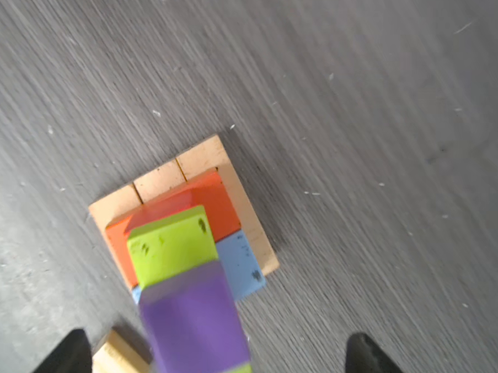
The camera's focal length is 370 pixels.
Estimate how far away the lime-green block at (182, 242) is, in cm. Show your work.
True span ≈ 3.0 cm
Endpoints: (132, 261), (211, 232)
Span in the image = √((211 − 132)² + (261 − 232)²) = 84 px
Depth = focal length × true span ÷ span in the image = 370 × 3.0 ÷ 84 = 13.2 cm
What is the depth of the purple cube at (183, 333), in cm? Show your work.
True span ≈ 2.9 cm
Endpoints: (151, 344), (238, 315)
Span in the image = √((238 − 151)² + (344 − 315)²) = 92 px
Depth = focal length × true span ÷ span in the image = 370 × 2.9 ÷ 92 = 11.7 cm
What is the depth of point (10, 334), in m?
0.201
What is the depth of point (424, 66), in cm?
21.9
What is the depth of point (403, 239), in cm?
22.2
